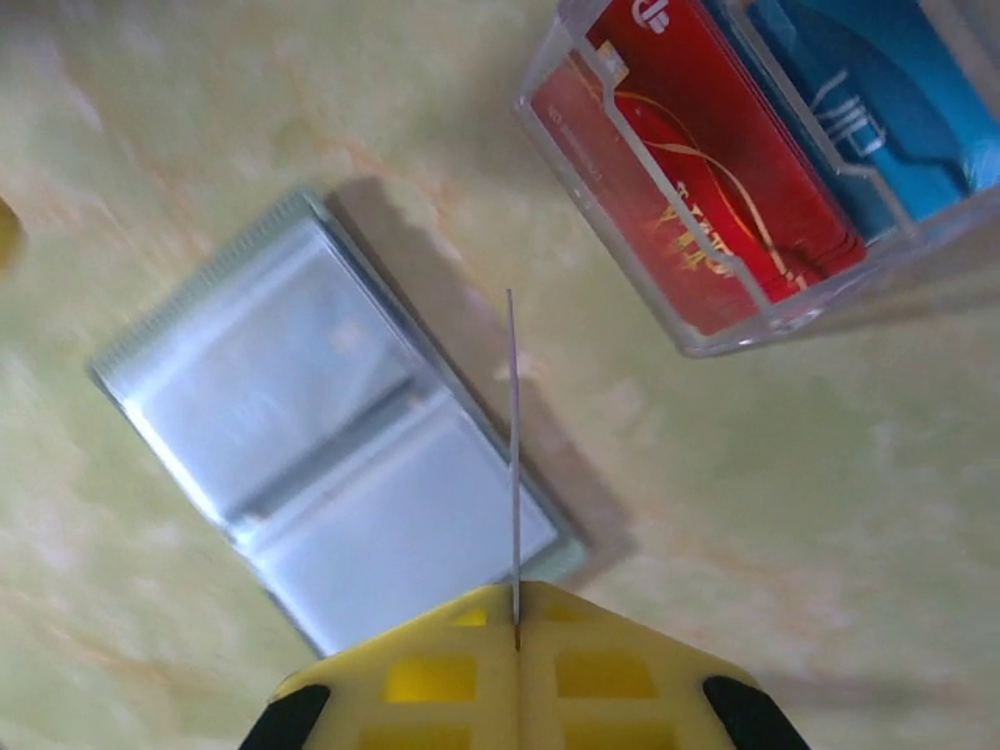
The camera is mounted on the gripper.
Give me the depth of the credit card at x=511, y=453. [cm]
20.6
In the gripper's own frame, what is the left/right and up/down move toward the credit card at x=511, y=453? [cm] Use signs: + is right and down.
0.1, 3.8
